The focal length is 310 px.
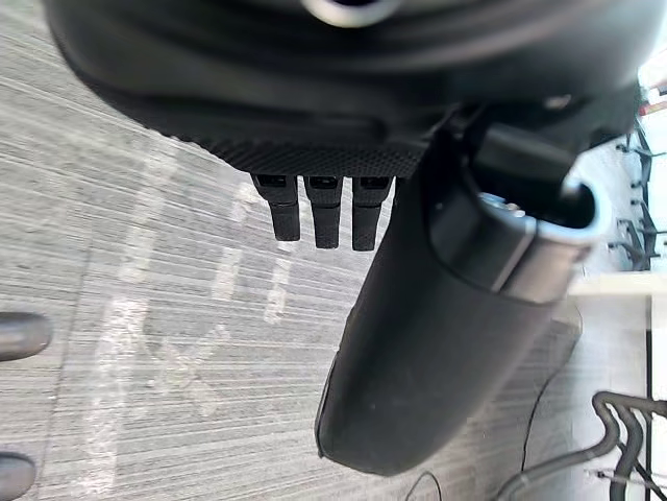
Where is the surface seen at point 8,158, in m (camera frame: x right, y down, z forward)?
(-0.508, -0.160, 0.454)

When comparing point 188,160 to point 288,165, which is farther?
point 188,160

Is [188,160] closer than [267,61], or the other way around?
[267,61]

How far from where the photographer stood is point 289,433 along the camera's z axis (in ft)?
2.40

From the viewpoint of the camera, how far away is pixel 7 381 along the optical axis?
1.445 ft

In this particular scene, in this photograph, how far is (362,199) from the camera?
134mm

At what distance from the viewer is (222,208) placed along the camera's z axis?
0.66 meters

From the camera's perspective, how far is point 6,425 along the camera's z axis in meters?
0.43

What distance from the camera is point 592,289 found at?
0.90m

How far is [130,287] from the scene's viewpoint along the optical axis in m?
0.55

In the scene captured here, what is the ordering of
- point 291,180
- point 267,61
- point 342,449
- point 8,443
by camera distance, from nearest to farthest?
point 267,61 → point 342,449 → point 291,180 → point 8,443

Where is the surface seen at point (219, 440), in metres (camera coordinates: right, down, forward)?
(-0.260, 0.358, 0.632)

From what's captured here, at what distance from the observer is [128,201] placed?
0.55m

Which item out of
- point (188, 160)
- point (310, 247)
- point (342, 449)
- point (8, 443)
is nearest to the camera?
point (342, 449)

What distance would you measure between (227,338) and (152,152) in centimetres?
38.8

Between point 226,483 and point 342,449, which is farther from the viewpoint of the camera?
point 226,483

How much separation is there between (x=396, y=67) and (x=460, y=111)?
0.01 meters

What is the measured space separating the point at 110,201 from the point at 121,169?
0.202 feet

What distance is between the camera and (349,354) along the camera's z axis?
0.212 ft

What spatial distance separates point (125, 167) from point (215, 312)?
0.31m

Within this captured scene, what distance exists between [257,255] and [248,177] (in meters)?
0.17

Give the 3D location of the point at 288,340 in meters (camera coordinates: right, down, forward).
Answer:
(-0.142, 0.181, 0.744)

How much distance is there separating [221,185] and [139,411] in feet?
1.50
